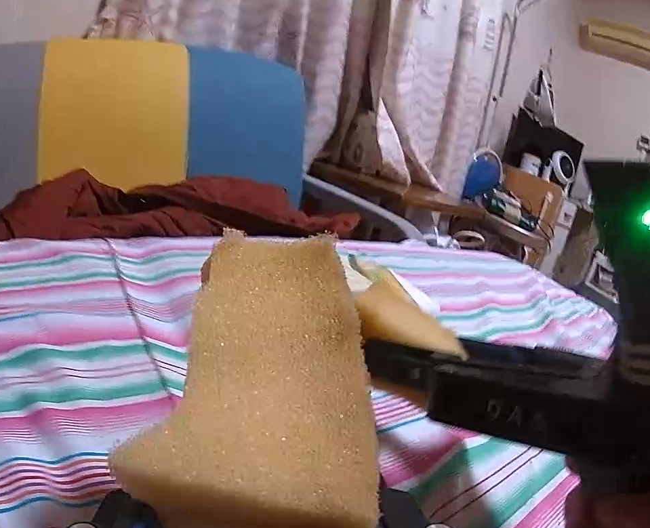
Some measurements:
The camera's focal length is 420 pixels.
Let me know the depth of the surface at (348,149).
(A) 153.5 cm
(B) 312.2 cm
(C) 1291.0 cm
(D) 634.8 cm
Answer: A
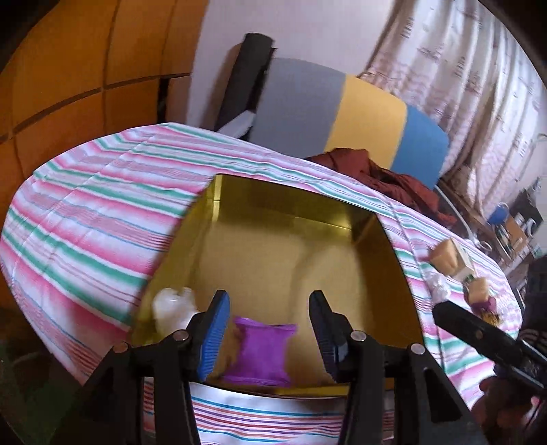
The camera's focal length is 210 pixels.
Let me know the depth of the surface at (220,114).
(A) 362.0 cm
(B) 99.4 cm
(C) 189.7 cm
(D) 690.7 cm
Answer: B
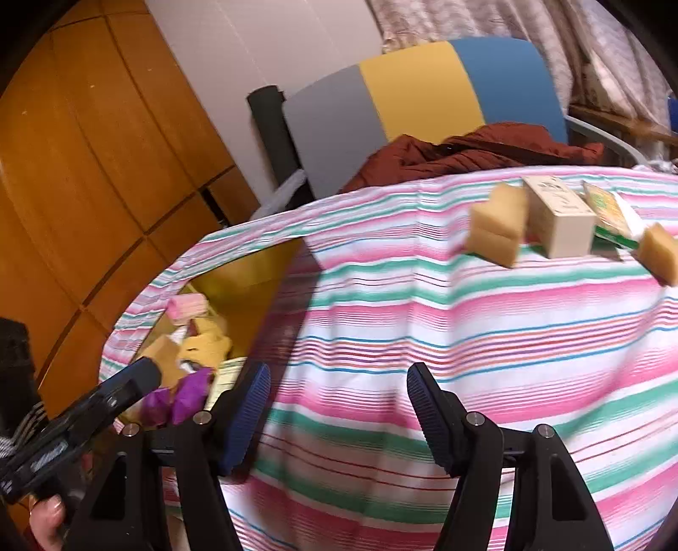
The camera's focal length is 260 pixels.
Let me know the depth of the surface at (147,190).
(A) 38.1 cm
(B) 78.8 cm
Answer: B
